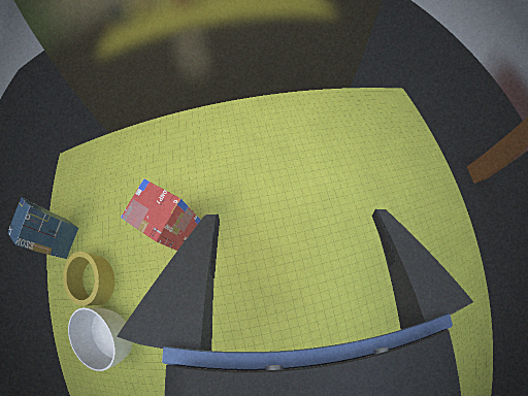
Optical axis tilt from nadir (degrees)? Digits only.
21
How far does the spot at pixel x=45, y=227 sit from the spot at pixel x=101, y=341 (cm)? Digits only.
22.9
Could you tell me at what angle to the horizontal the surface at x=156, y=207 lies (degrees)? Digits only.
0
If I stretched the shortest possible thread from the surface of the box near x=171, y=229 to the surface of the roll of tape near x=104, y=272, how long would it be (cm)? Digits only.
11.8
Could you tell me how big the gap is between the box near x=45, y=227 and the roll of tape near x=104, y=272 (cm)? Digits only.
5.1
